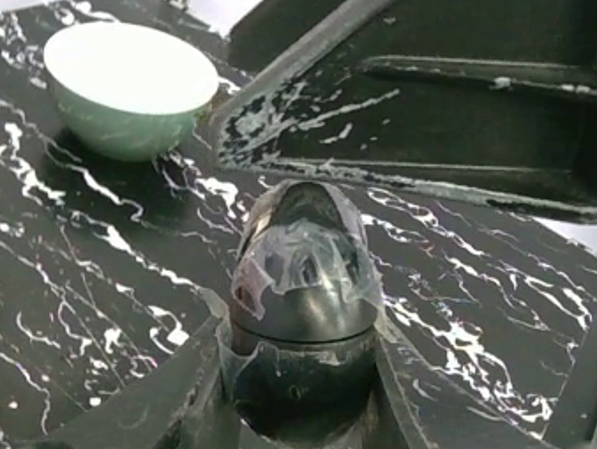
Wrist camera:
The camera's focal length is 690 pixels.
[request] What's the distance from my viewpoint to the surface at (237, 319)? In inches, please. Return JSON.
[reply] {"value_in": 4.5}
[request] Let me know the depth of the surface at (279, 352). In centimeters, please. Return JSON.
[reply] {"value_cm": 10.8}
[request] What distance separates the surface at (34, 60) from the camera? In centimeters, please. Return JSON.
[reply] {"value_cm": 72.2}
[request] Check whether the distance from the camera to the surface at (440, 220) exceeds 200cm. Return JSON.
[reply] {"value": false}
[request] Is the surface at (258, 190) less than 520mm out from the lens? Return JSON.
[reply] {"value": false}
